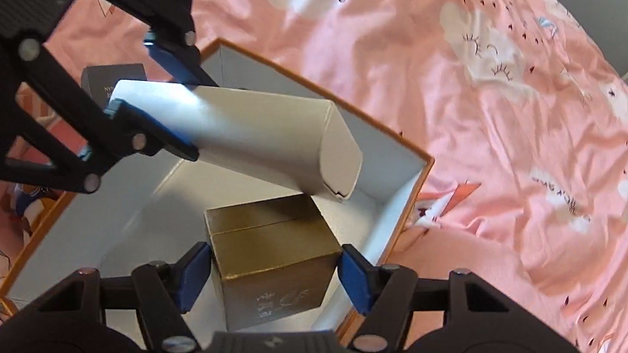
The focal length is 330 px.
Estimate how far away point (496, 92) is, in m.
0.419
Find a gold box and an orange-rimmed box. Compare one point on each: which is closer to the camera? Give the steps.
Gold box: at (277, 250), depth ~ 13.2 cm
Orange-rimmed box: at (144, 214), depth ~ 32.3 cm
Depths: 13.2 < 32.3
Answer: gold box
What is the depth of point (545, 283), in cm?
29.2
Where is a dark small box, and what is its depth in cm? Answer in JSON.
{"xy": [98, 79], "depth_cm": 28.9}
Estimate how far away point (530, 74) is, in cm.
44.3
